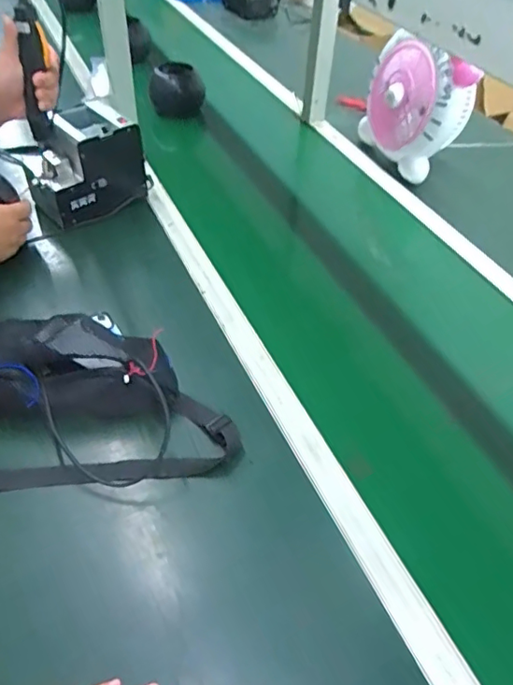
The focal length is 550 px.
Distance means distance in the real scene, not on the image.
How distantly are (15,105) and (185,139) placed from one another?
19.23 inches

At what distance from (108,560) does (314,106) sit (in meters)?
1.053

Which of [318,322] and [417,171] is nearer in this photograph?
[417,171]

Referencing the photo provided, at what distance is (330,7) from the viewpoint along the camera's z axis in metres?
1.065

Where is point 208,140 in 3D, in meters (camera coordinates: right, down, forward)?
(-0.110, -0.464, 1.289)

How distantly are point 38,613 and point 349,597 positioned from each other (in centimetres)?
30.9

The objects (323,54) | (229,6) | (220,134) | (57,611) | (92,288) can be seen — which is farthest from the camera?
(229,6)

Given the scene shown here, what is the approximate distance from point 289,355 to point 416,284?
1.087ft

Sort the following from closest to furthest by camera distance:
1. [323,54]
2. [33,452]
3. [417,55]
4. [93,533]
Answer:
[93,533], [33,452], [417,55], [323,54]

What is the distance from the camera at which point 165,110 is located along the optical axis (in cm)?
127.6

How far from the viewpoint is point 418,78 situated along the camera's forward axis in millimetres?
1033

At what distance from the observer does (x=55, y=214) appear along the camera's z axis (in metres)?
0.933

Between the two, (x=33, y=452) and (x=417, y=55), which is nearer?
(x=33, y=452)

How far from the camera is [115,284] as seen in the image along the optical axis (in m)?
0.898

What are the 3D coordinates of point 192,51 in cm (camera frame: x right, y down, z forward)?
(-19.8, -90.2, 175.0)

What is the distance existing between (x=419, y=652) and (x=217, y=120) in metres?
1.127

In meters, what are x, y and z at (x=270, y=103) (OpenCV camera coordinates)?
(0.035, -0.610, 1.438)

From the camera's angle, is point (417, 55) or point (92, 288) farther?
point (417, 55)

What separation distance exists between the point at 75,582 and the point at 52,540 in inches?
2.13

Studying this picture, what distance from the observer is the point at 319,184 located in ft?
4.491

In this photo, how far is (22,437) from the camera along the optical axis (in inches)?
25.21

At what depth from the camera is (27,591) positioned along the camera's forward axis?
0.530 meters

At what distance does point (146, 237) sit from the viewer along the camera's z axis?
0.927 m
